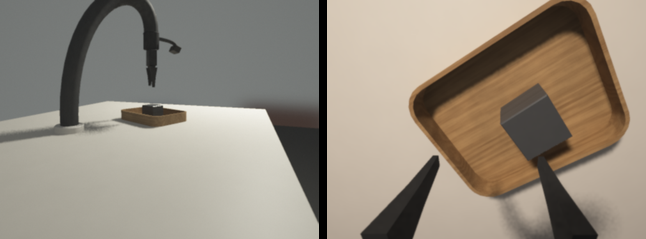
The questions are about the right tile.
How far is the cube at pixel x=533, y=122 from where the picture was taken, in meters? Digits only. 0.212
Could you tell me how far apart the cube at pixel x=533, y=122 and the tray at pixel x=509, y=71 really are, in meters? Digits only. 0.078
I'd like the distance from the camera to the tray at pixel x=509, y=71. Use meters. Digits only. 0.252
